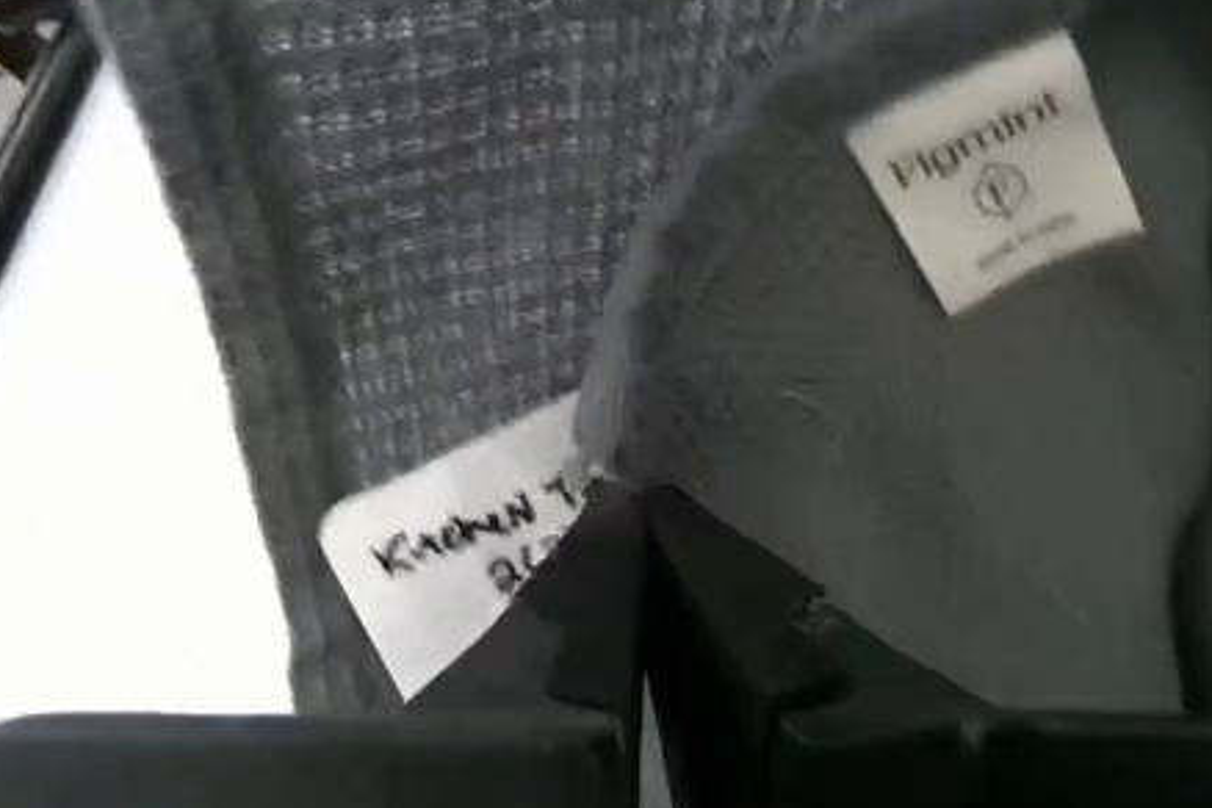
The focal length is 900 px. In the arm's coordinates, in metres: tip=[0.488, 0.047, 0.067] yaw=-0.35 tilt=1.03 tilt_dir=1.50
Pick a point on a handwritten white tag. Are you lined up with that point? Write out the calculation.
Handwritten white tag: pixel (463, 552)
Spot straight below the gripper: (784, 683)
Offset right in the picture: about -0.024 m
Offset up in the picture: about 0.001 m
Picture right, in the arm's axes = (cos(yaw), sin(yaw)) = (cos(-0.35), sin(-0.35)) = (0.939, -0.343)
Picture up, in the arm's axes = (-sin(yaw), cos(yaw)) = (0.343, 0.939)
Move = offset right * picture right + offset up * picture up = -0.024 * (0.939, -0.343) + 0.001 * (0.343, 0.939) = (-0.022, 0.009) m
Target = tip + move = (0.488, 0.047) + (-0.022, 0.009) = (0.466, 0.056) m
Distance to move = sqrt((-0.022)^2 + 0.009^2) = 0.024 m
Lined up (within 0.02 m)? 0.024 >= 0.02, so no
